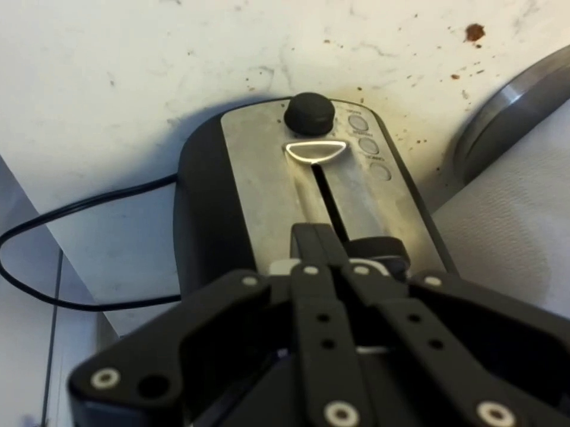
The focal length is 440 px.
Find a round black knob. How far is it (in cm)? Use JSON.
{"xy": [309, 114], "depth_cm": 24.3}
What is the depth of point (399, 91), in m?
0.302
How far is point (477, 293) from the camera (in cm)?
11.5
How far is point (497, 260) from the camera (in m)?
0.326
